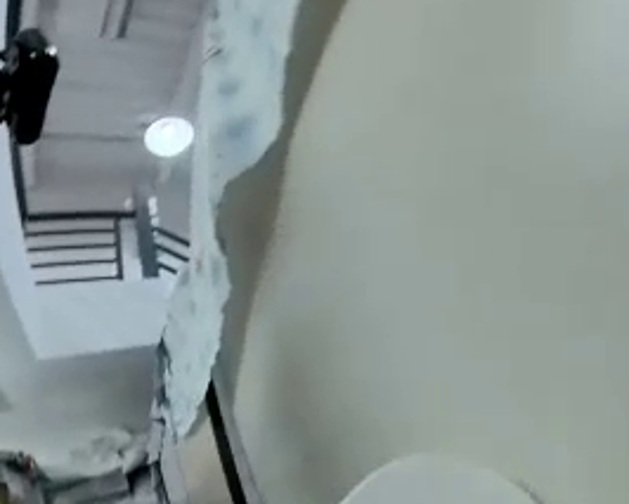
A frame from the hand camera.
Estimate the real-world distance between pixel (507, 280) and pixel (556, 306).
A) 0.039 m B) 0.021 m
B
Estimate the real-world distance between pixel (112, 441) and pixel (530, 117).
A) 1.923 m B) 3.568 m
B
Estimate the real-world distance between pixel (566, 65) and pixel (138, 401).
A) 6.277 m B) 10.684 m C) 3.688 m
C
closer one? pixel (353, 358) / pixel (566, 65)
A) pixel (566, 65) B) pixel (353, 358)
A
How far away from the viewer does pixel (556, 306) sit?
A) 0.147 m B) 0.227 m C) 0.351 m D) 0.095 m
D
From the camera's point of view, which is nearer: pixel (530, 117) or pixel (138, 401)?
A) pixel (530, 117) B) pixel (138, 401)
A
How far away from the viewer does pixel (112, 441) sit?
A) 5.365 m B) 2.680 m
B
